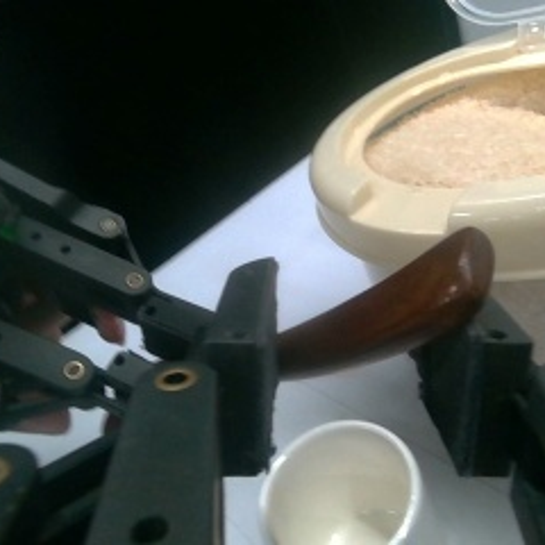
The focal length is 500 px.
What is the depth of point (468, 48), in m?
0.276
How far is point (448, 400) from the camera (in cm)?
8.3
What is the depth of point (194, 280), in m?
0.509
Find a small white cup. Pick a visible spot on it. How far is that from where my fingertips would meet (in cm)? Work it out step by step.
Where the fingertips would meet: at (340, 300), depth ~ 11.2 cm
Small white cup: at (344, 493), depth ~ 22.4 cm
Ahead = object depth - fingertip depth = 22.4 - 11.2 = 11.2 cm
Right of the fingertips ~ 1.1 cm
Down from the fingertips ~ 9.5 cm
Straight-line distance = sqrt(ahead**2 + right**2 + down**2) = sqrt(11.2**2 + 1.1**2 + 9.5**2) = 14.7 cm
